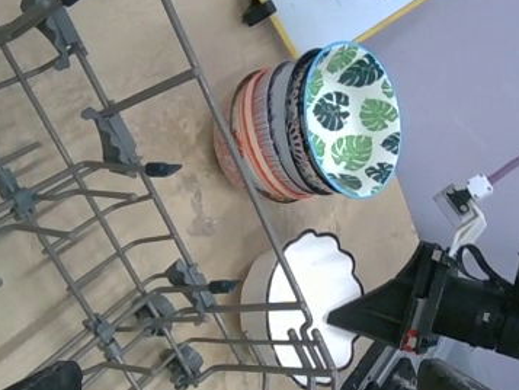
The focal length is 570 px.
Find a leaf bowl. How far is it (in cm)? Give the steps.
Pixel: (351, 101)
Opposite edges: (351, 42), (351, 195)
Size in pixels = 195 - 42 = 153 px
True size ≈ 12.1 cm
Distance = focal length · true size / size in pixels = 570 · 12.1 / 153 = 45.1 cm
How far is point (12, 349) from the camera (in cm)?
36.6
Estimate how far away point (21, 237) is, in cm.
37.7
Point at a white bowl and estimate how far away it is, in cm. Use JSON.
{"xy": [322, 265], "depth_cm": 54.5}
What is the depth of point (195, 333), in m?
0.49
